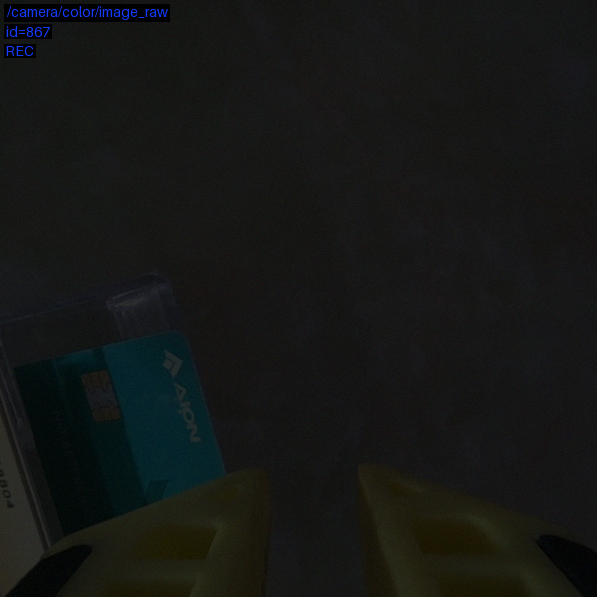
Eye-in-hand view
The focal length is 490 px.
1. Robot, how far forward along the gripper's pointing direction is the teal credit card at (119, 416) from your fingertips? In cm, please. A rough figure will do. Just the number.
1
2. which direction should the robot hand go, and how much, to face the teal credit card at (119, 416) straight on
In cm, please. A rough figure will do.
4 left / 1 up
